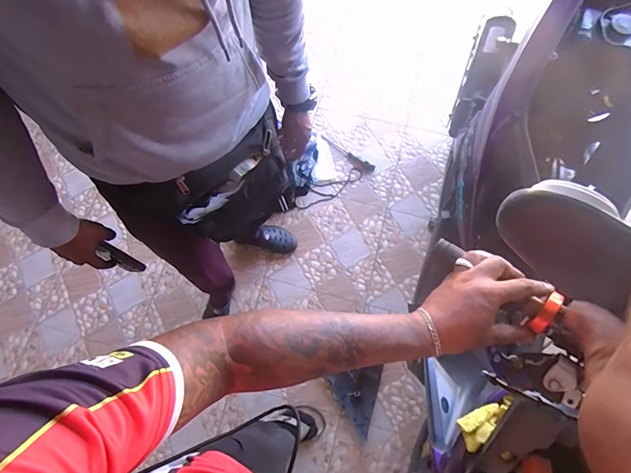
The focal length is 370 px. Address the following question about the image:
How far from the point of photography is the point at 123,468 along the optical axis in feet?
0.806

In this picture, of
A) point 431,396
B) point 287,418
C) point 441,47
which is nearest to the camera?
point 431,396

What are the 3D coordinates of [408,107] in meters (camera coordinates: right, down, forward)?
(0.451, -0.626, 1.810)

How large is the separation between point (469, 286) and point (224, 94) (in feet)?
1.206

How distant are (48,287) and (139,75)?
4.103 feet

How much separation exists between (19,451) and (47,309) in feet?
4.456

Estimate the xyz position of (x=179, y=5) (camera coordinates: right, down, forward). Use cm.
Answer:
(-12.9, -21.9, 34.3)

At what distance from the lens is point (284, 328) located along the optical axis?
0.374 meters

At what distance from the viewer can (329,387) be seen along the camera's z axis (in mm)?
1290

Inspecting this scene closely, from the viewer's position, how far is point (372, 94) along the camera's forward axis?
1.699m

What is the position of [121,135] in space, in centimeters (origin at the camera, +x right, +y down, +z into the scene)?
(-21.3, -11.1, 39.4)

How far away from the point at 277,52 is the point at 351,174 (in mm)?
911

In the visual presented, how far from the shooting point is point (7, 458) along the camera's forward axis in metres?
0.188

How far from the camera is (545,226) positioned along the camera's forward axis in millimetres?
309

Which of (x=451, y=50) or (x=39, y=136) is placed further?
(x=451, y=50)

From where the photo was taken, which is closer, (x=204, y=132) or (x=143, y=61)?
(x=143, y=61)

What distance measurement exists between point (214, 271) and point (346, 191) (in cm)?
70.0

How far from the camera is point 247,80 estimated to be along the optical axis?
47.5cm

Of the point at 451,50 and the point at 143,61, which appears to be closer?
the point at 143,61

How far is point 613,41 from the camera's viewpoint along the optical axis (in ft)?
2.829

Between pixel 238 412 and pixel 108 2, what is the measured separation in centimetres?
126.5

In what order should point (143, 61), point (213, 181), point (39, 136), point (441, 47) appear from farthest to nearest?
point (441, 47) → point (39, 136) → point (213, 181) → point (143, 61)

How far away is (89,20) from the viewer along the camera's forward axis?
31.4 cm
